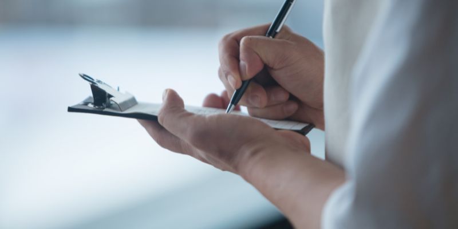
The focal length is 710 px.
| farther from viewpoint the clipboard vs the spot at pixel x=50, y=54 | spot at pixel x=50, y=54 |
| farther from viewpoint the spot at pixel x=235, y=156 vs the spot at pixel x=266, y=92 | spot at pixel x=266, y=92 |
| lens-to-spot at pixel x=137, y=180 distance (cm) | 101.4 |
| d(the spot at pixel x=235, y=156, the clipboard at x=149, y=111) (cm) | 14.4 |
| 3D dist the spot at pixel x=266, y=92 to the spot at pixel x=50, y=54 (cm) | 33.4 |
